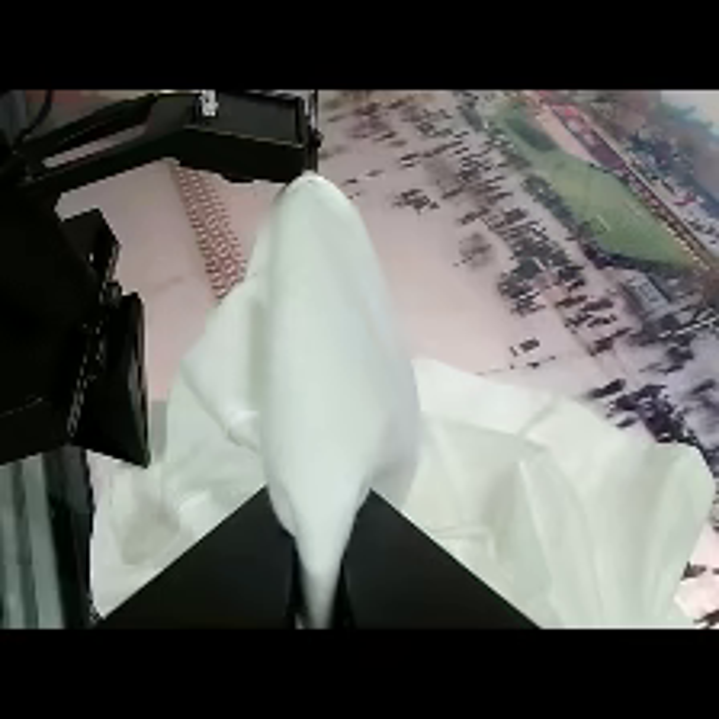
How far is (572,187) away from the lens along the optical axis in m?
0.595

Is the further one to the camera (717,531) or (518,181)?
(518,181)

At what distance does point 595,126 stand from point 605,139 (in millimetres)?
19

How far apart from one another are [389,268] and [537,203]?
13.3cm

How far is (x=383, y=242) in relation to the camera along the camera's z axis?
1.963 ft

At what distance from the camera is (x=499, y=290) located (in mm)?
549

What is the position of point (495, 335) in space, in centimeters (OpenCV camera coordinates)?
(13.1, -4.6, 52.5)

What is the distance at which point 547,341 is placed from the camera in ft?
1.682

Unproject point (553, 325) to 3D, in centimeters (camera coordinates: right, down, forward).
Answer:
(17.0, -5.2, 51.9)

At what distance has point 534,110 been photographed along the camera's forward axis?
66.1cm

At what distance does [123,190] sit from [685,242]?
48.2 cm

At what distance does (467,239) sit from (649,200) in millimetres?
142

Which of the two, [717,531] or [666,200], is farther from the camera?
[666,200]

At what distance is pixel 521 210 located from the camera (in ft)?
1.945

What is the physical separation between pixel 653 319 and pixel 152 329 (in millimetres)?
369

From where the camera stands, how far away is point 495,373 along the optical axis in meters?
0.504

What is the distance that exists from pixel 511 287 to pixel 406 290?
78 millimetres

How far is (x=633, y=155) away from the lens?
1.983 ft

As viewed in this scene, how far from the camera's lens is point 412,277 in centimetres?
57.1

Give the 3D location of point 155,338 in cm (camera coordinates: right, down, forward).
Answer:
(-12.2, -4.7, 57.6)

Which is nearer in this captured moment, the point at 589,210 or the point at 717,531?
the point at 717,531
